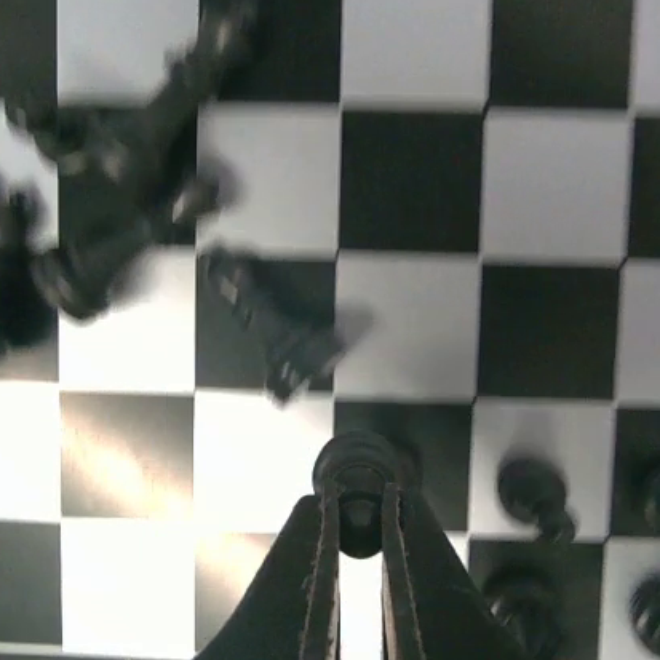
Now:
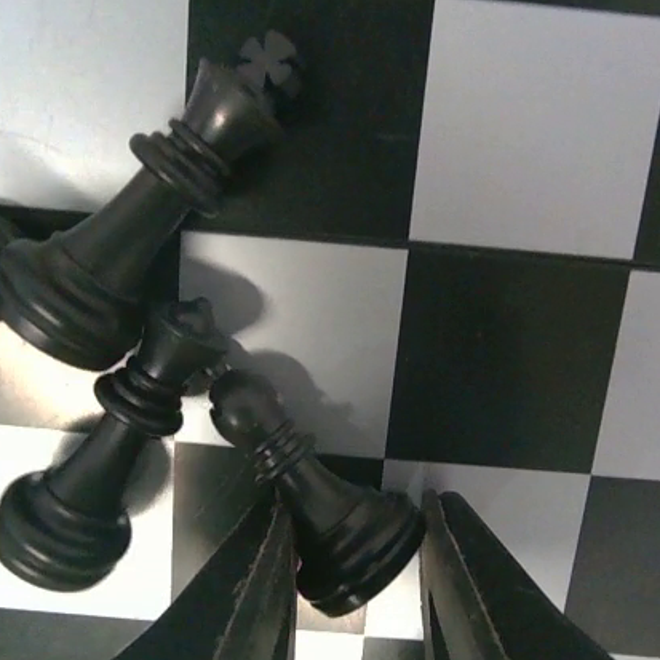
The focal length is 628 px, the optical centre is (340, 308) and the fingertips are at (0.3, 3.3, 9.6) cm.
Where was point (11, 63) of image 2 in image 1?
[95, 20]
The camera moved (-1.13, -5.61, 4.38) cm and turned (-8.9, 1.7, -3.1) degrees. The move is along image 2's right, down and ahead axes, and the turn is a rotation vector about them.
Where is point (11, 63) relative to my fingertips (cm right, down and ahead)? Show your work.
Same point in image 1: (95, 20)
Lens distortion: small
With the camera's turn undone = (95, 20) rotated by (8.9, -1.7, 3.1) degrees = (70, -128)
Disparity in y = -128 - 63 = -191 px
Pixels from centre = -128 - 308 = -436 px
Depth = (focal length * move down - pixels from centre * move ahead) / disparity = (628 * (-5.61) - (-436) * 4.38) / (-191) = (-3523.08 - (-1909.68)) / (-191) = -1613.4 / (-191) = 8.4 cm
Right of the camera = (x - centre x) * depth / focal length = (11 - 340) * 8.4 / 628 = -4.4 cm
Down from the camera = (y - centre y) * depth / focal length = (63 - 308) * 8.4 / 628 = -3.3 cm
From the fingertips = (right, down, depth) - fingertips = (-4.4, -3.3, 8.4) - (0.3, 3.3, 9.6) = (-4.7, -6.6, -1.2) cm
Between the fingers? no
